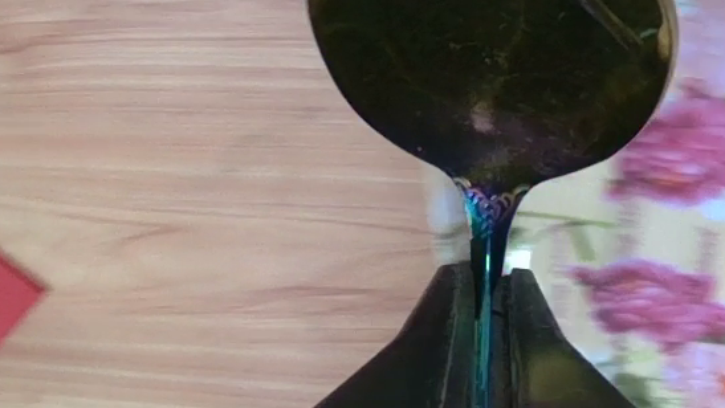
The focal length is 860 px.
- closest between the spot at (x=467, y=171) and the spot at (x=553, y=240): the spot at (x=467, y=171)
- closest between the spot at (x=337, y=252) and the spot at (x=575, y=221): the spot at (x=575, y=221)
- closest between the spot at (x=49, y=407) and the spot at (x=92, y=172): the spot at (x=92, y=172)
